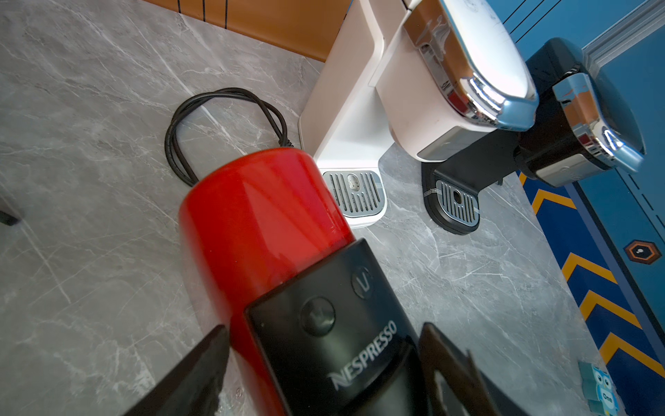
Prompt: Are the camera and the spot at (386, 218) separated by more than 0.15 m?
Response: yep

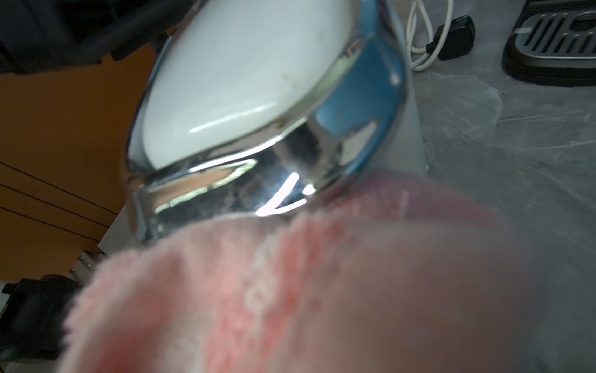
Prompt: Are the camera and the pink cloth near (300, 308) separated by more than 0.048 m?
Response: yep

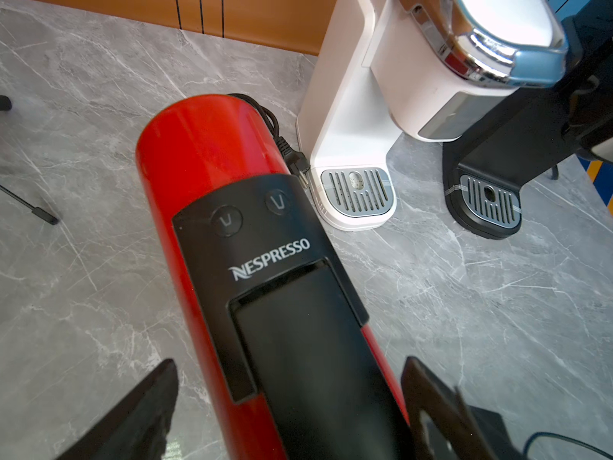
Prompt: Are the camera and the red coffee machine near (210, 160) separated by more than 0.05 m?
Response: yep

